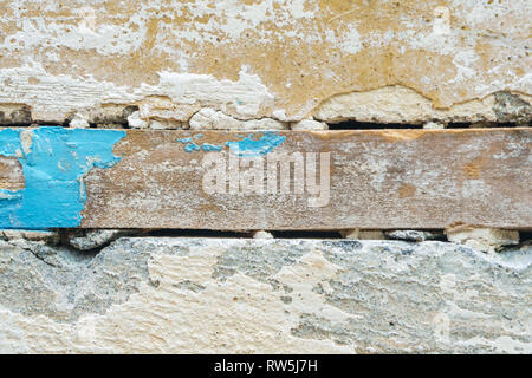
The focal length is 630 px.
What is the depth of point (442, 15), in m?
0.45
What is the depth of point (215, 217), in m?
0.46
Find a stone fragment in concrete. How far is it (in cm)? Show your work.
Pixel: (231, 122)
Edge pixels: (190, 118), (286, 126)
Size in the image = sqrt((286 - 190)**2 + (126 - 118)**2) = 96 px
Actual size ~ 7.0 cm
Distance = focal length * actual size / size in the image = 630 * 7.0 / 96 = 45.9 cm
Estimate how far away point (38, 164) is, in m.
0.46
